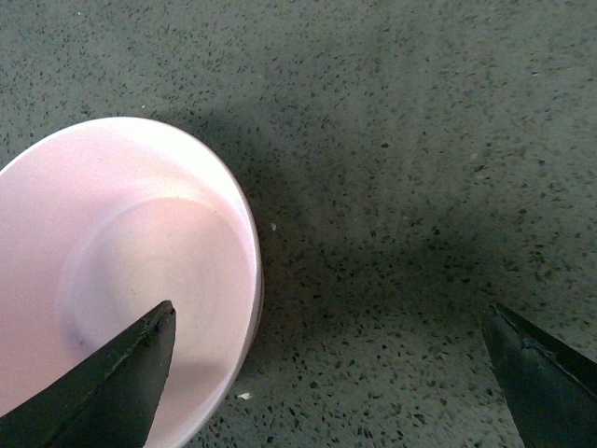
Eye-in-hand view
[request] Looking at this photo, what's the depth of the surface at (29, 47)?
[reply] The surface at (29, 47) appears at a camera distance of 8.2 inches.
[request] Under 5 inches from the camera, the surface at (109, 47)?
[reply] no
[request] What's the length of the vector from the surface at (532, 306) to the surface at (456, 146)?
[reply] The 3D distance between the surface at (532, 306) and the surface at (456, 146) comes to 2.6 inches.
